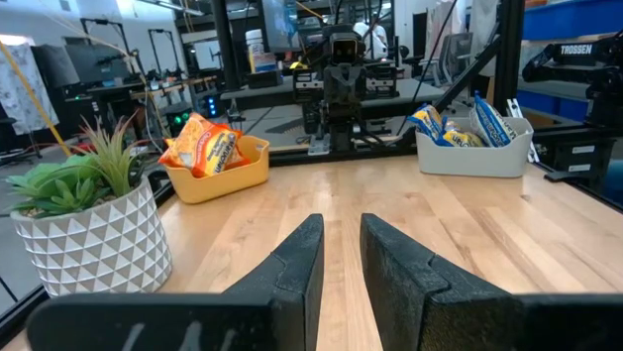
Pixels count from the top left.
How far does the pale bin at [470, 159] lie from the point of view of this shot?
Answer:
0.57 m
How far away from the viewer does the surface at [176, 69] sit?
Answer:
5.01 m
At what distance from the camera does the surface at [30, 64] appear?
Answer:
4.04 m
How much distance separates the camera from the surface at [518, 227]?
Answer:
0.41 m
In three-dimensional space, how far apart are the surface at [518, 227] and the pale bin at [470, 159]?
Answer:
0.18 m
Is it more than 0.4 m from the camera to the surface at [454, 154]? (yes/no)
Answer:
Yes
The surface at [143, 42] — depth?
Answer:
4.87 m
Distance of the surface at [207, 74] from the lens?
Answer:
5.19 m
